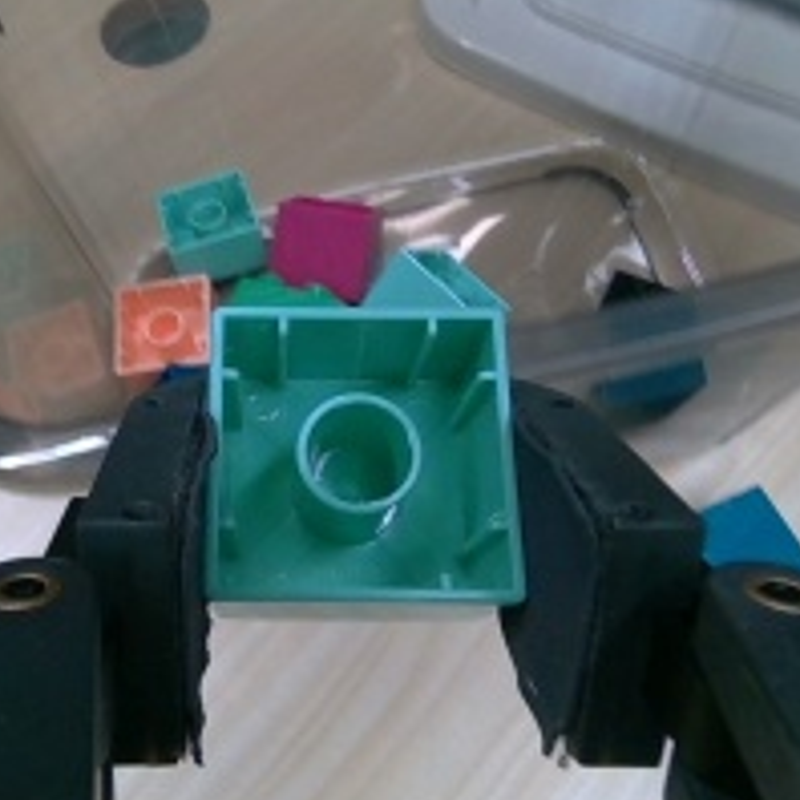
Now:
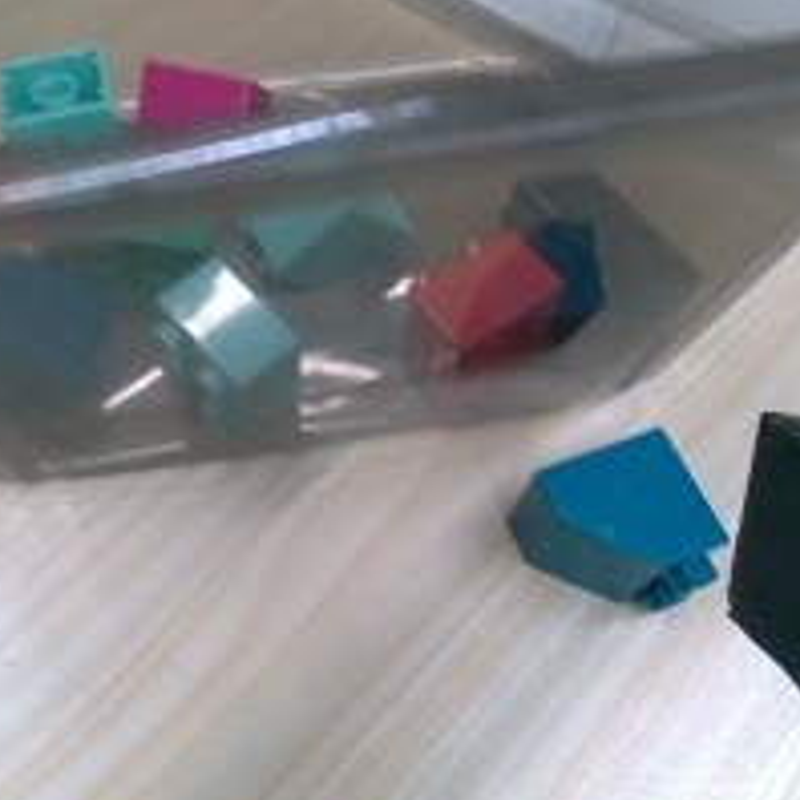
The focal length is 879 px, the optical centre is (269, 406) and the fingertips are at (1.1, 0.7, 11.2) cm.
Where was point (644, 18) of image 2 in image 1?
[726, 94]
